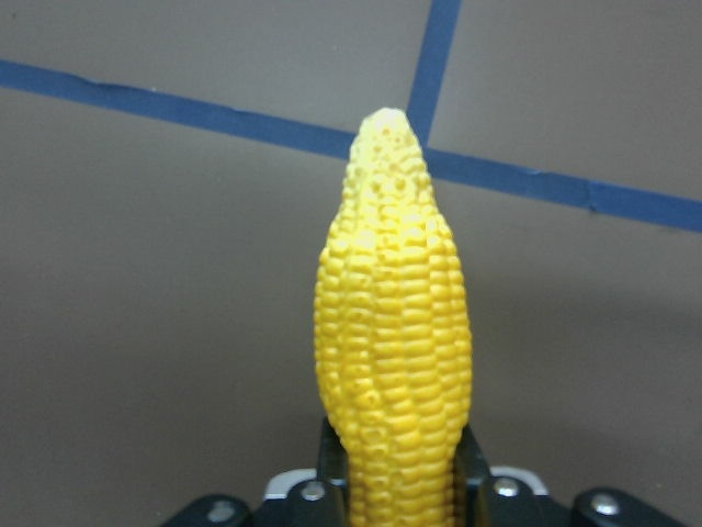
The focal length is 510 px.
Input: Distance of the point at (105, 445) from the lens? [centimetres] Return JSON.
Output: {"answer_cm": 20.9}
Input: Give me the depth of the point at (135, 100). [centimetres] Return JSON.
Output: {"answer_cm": 19.2}
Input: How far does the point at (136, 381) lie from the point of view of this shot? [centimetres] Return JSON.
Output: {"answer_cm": 20.4}
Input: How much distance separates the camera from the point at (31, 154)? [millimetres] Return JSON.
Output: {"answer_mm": 200}
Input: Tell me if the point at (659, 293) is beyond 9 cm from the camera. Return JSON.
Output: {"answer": true}
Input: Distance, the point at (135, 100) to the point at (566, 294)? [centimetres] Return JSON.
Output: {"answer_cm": 17.4}
